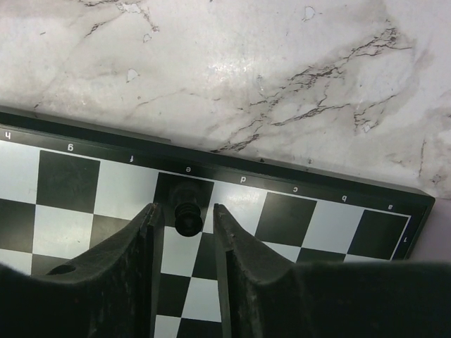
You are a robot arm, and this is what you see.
**Relative to the gripper, how far over to the left or right is the board at 50,188? A rough figure will do.**
Looks like 8 cm left.

**How far forward of the tool tip is the board at 50,188, along the tool axis? A rough figure will do.**
Looks like 2 cm.

